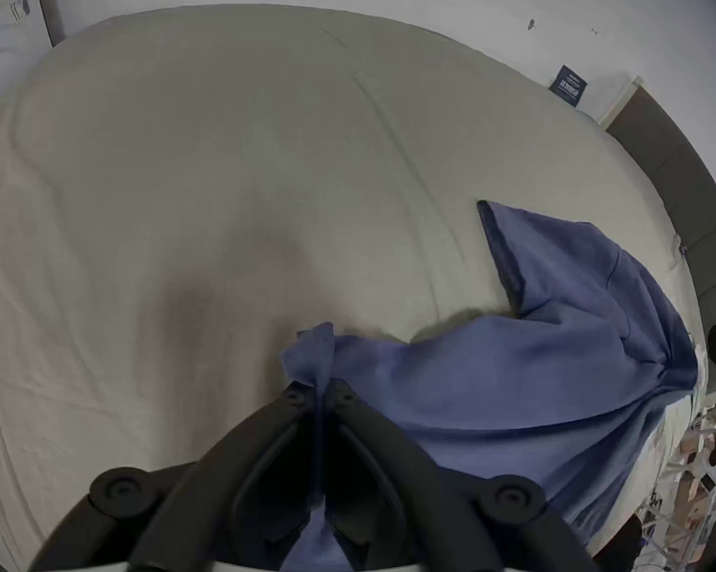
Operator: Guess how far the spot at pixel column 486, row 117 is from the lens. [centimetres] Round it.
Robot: Somewhere near 33 cm.
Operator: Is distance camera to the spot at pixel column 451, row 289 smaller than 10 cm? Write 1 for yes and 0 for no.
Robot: 0
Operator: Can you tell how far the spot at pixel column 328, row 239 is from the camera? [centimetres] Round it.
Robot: I'd estimate 18 cm.
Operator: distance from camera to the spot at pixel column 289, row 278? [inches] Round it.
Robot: It's roughly 6 in from the lens.
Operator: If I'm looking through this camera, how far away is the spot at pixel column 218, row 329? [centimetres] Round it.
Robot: Around 14 cm.
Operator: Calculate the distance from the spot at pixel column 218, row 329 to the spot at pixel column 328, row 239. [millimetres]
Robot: I'd say 88 mm.
